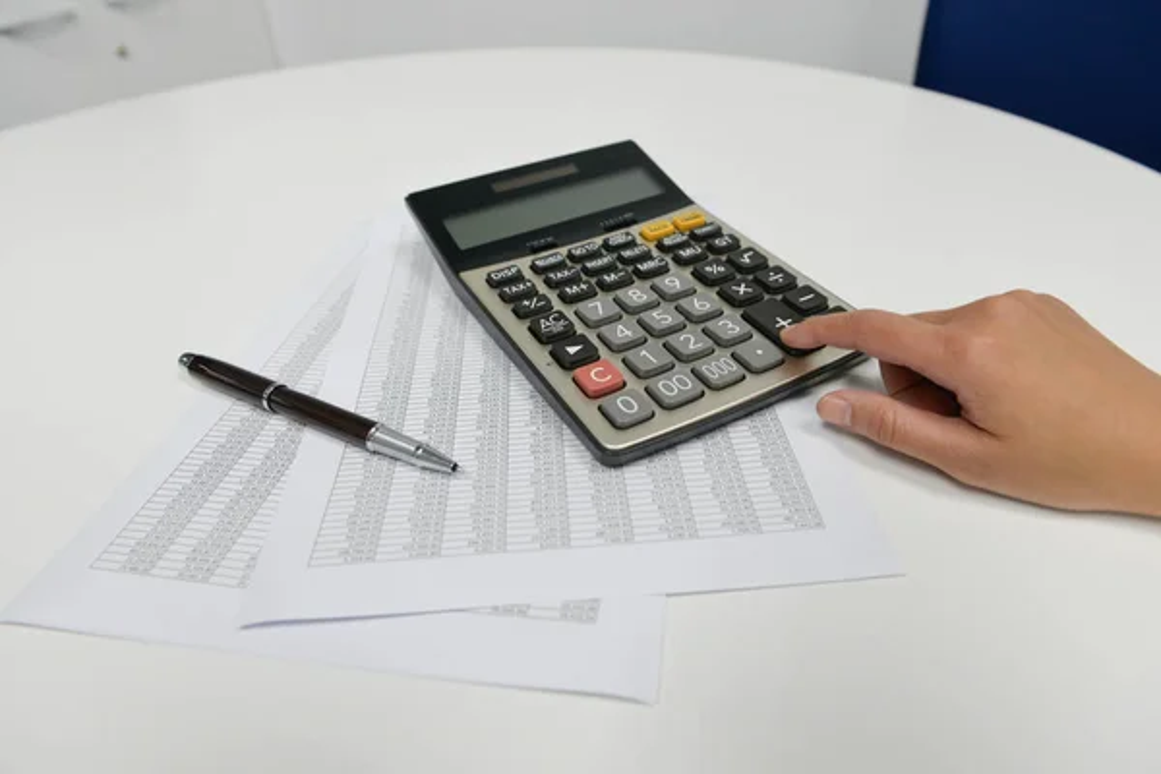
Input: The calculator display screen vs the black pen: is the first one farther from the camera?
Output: yes
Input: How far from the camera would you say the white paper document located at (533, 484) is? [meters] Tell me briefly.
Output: 0.488 m.
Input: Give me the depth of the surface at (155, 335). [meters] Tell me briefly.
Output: I'd say 0.599 m.
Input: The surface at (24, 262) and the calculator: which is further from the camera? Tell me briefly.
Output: The farther one is the surface at (24, 262).
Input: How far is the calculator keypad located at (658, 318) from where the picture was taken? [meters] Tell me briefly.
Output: Somewhere near 0.546 m.
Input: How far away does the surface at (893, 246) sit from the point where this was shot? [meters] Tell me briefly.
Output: Estimated at 0.658 m.
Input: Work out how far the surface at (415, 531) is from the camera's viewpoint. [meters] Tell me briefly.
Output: Estimated at 0.468 m.
